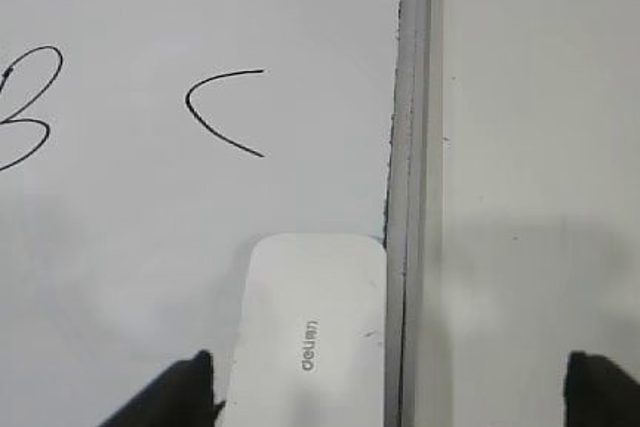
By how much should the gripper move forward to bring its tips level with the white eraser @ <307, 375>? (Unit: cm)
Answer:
12.6 centimeters in the pointing direction.
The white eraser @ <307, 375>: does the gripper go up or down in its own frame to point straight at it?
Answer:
It's down.
